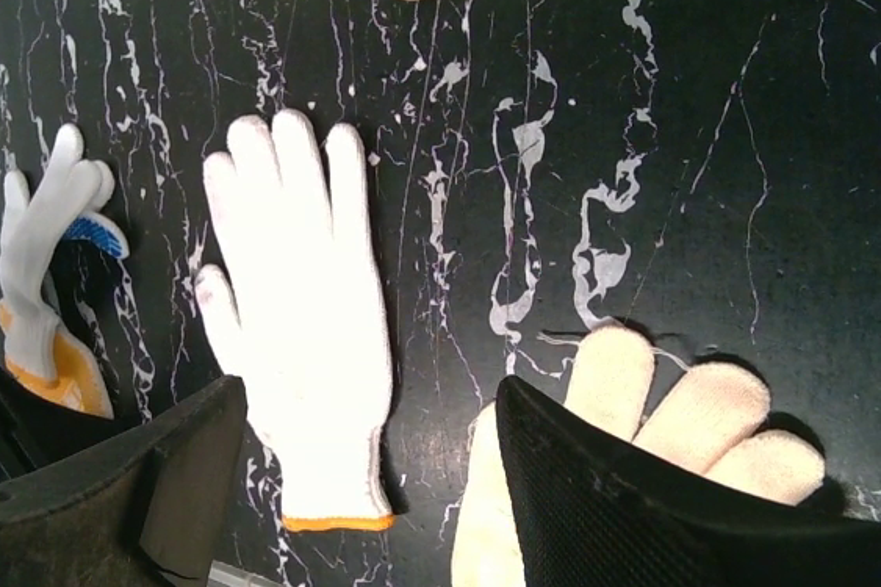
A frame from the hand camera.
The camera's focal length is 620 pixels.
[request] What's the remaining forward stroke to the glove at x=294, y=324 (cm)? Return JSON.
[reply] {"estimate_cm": 13}
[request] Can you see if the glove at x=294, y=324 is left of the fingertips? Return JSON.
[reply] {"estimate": true}
